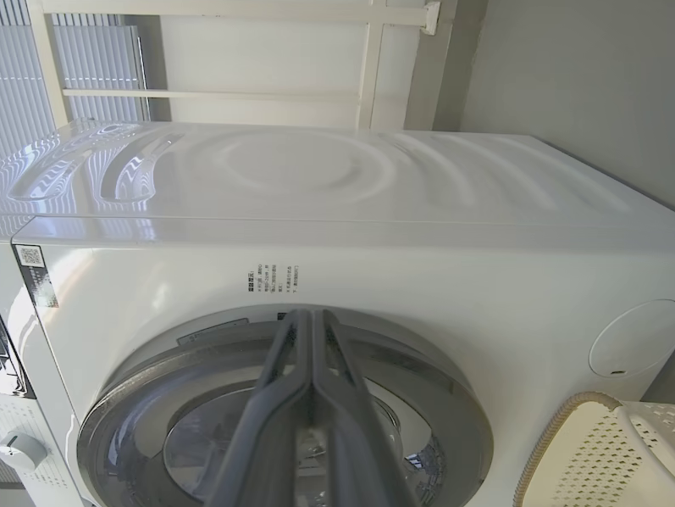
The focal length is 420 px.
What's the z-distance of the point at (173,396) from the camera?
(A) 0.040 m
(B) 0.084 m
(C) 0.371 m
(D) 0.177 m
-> (C) 0.371 m
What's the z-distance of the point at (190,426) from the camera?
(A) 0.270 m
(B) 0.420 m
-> (B) 0.420 m
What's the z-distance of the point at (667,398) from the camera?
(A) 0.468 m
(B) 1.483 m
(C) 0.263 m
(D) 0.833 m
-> (A) 0.468 m
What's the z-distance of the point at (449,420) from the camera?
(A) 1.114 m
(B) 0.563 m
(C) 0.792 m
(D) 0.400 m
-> (D) 0.400 m
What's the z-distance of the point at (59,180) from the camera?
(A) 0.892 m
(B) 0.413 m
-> (B) 0.413 m
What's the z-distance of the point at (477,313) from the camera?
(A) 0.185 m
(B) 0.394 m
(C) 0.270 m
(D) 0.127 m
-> (B) 0.394 m
